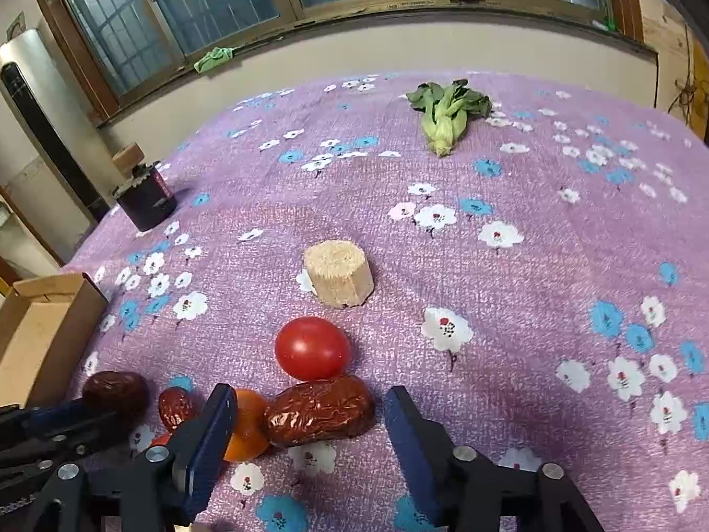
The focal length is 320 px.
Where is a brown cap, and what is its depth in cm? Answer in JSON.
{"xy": [131, 157], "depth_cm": 27.1}
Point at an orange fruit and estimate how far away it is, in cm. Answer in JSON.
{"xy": [249, 442], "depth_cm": 12.0}
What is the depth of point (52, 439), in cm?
10.9
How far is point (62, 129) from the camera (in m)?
1.135
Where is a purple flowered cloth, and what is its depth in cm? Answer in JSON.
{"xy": [548, 258], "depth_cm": 14.2}
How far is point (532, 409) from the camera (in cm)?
10.4
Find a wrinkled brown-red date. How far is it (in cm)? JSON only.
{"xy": [337, 406], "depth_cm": 11.5}
